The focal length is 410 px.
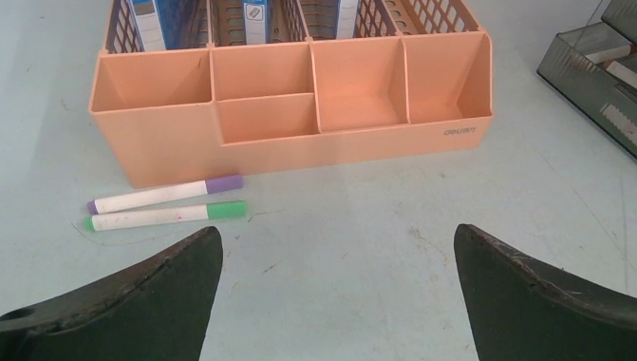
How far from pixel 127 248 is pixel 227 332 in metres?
0.105

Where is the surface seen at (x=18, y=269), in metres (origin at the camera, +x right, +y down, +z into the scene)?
(-0.219, 0.065, 0.306)

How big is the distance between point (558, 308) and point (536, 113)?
41.4 centimetres

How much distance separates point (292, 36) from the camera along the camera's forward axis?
38.8 centimetres

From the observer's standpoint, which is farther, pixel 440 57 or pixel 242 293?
pixel 440 57

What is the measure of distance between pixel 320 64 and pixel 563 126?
271mm

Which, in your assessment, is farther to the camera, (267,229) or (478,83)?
(478,83)

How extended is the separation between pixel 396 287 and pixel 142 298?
243 mm

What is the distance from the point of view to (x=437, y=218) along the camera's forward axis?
347 millimetres

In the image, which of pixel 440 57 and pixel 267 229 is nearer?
pixel 267 229

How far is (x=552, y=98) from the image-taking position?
0.447m

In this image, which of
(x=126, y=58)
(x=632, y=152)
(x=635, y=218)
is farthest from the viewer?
(x=632, y=152)

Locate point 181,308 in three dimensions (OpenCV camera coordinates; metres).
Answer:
(-0.038, 0.036, 0.115)

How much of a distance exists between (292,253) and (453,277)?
12.8 cm

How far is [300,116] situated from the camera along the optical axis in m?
0.353

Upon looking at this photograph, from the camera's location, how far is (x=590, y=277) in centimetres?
31.8

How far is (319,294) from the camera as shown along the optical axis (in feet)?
0.995

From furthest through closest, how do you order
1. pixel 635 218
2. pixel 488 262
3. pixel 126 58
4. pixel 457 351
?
pixel 635 218, pixel 126 58, pixel 457 351, pixel 488 262

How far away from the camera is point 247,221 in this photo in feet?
1.107

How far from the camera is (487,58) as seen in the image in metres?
0.364

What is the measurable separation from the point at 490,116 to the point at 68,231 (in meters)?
0.367

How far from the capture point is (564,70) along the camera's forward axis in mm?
429

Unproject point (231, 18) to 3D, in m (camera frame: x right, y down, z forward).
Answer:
(-0.102, -0.190, 0.486)
